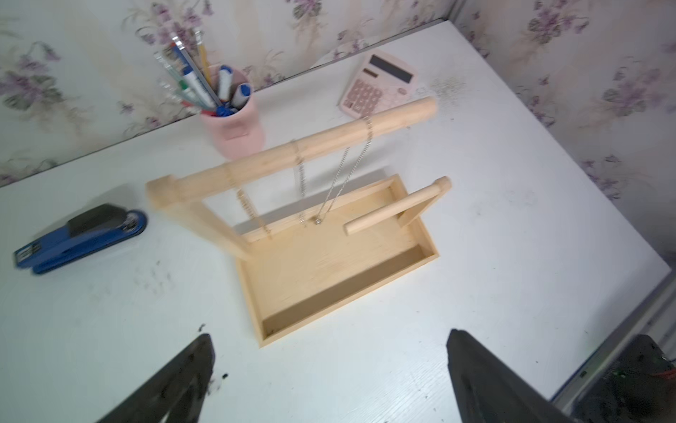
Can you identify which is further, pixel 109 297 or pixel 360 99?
pixel 360 99

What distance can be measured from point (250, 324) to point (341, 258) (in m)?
0.167

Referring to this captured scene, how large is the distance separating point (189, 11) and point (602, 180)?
0.884 m

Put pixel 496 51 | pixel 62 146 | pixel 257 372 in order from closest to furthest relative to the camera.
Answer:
pixel 257 372 < pixel 62 146 < pixel 496 51

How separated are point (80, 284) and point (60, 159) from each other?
218mm

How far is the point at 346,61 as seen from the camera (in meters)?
0.546

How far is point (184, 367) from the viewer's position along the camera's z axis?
0.249 feet

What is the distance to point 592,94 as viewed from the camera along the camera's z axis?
0.513 metres

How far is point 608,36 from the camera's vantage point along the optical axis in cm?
45.9

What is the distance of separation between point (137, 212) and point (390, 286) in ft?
1.408

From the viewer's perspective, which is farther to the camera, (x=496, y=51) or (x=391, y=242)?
(x=496, y=51)

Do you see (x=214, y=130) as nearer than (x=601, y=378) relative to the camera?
Yes

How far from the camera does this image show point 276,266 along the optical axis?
1.279ft

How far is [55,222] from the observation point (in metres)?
0.372

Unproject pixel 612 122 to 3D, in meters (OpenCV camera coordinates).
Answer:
(0.572, -0.173, 0.506)

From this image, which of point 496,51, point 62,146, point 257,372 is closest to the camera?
point 257,372

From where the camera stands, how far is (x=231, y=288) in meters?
0.375

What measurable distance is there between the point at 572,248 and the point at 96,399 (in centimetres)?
80.1

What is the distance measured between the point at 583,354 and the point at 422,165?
39.9 cm

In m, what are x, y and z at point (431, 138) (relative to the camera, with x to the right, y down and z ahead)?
(0.199, -0.144, 0.509)

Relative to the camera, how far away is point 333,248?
411mm

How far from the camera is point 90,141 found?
1.347ft

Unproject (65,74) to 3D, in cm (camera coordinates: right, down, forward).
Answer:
(-38.2, -18.0, 32.7)
